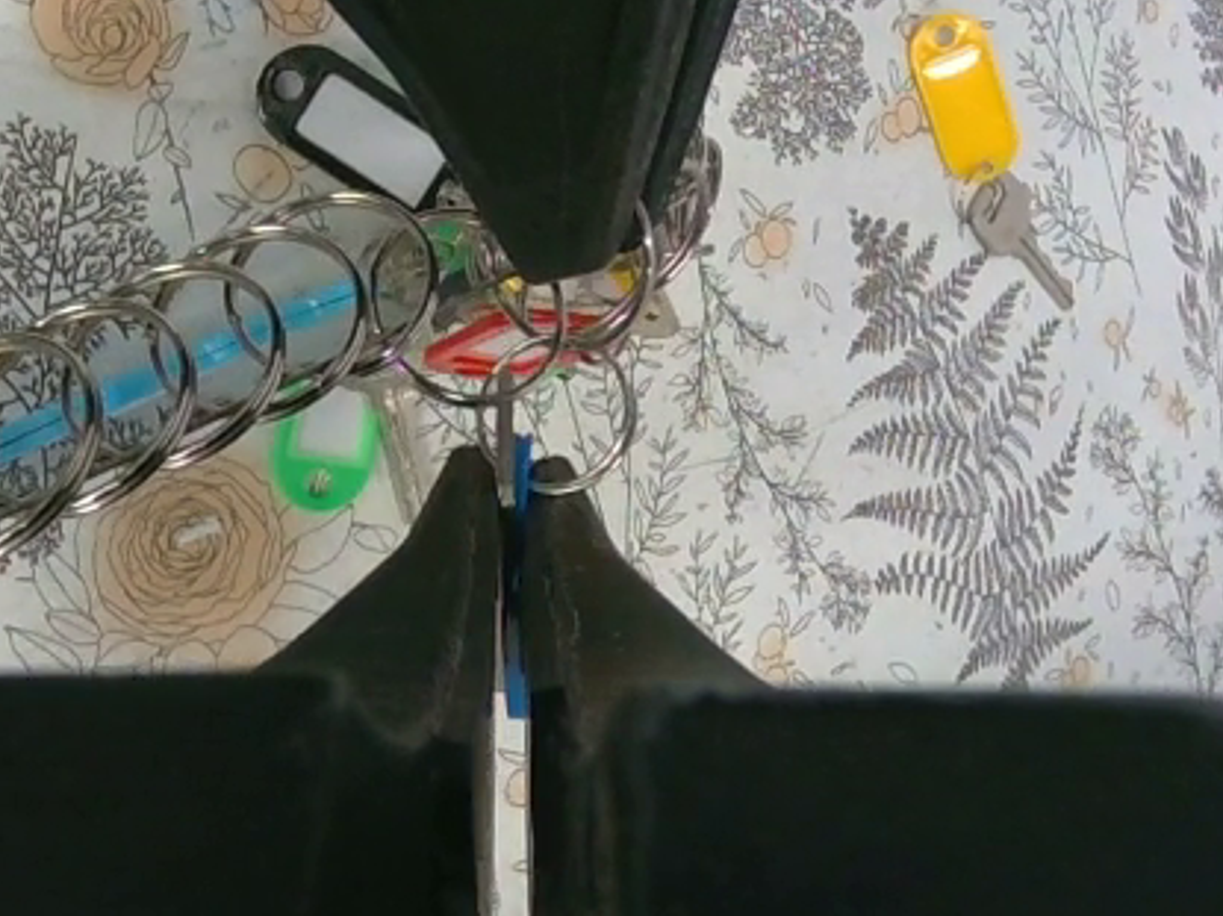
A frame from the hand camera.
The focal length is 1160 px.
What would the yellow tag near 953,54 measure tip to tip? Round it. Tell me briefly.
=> 5 cm.
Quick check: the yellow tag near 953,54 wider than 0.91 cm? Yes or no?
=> Yes
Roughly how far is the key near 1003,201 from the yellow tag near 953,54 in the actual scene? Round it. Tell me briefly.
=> Just about 5 cm.
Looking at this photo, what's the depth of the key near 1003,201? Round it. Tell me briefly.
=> Depth: 34 cm.
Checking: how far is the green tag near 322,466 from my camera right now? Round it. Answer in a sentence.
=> I'd estimate 24 cm.
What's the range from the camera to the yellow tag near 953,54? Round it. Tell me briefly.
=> Close to 32 cm.
